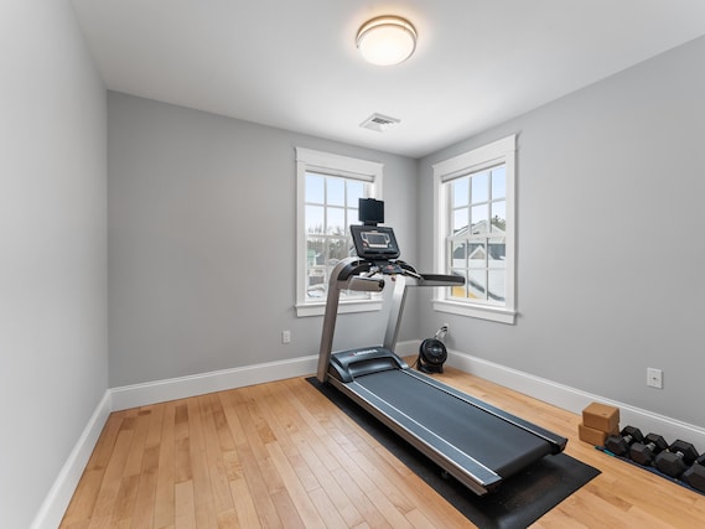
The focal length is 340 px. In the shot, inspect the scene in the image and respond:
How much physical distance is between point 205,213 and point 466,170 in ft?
8.97

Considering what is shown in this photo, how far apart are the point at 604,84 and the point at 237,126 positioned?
122 inches

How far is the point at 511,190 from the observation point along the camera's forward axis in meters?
3.17

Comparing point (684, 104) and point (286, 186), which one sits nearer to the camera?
point (684, 104)

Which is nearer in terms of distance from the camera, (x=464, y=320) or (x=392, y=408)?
(x=392, y=408)

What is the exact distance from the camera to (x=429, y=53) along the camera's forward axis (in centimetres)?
225

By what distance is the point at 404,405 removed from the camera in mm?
2534

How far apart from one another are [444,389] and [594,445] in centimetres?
105

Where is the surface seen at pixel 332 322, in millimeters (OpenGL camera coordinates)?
(-184, -558, -3292)

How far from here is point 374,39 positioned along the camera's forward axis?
6.59 ft

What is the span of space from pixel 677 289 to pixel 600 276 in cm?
46

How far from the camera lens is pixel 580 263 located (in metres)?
2.65

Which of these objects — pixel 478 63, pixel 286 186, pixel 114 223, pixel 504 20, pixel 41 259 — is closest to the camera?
pixel 41 259

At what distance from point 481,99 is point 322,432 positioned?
293 cm

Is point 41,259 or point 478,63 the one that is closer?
point 41,259

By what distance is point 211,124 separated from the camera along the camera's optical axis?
127 inches

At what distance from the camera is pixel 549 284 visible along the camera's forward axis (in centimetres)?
287

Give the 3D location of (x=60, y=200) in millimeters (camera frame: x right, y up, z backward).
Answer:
(-1462, 323, -1781)

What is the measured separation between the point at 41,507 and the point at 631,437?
10.4 feet

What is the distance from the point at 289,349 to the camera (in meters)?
3.57

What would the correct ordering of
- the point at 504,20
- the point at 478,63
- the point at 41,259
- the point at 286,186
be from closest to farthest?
the point at 41,259
the point at 504,20
the point at 478,63
the point at 286,186

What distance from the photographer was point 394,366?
340 cm

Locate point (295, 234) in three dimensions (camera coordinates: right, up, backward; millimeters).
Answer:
(-589, 312, -3611)
